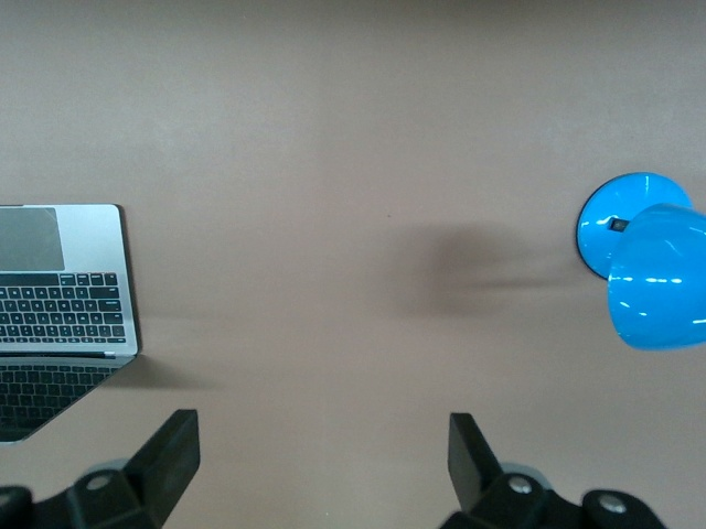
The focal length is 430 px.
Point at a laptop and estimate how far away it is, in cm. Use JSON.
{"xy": [70, 333], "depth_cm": 59.2}
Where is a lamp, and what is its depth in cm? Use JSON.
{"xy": [641, 234], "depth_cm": 31.8}
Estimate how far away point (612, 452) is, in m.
0.613
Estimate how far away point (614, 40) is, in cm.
49.7
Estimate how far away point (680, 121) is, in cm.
51.4
